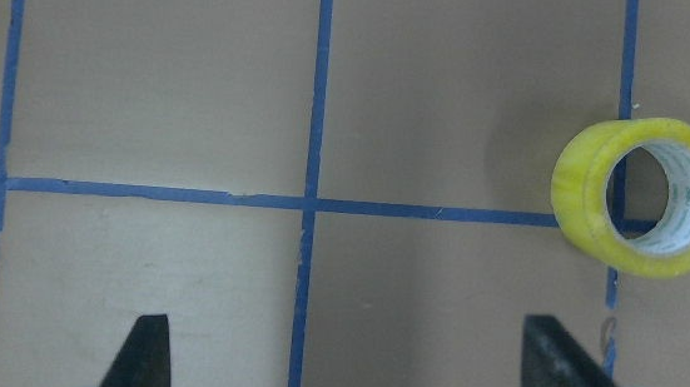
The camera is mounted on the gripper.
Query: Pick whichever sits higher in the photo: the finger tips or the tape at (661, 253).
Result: The tape at (661, 253)
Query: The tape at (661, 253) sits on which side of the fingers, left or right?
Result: Right
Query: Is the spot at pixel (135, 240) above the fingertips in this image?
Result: Yes
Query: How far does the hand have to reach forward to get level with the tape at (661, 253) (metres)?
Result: About 0.246 metres
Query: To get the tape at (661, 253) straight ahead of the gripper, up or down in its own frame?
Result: Down
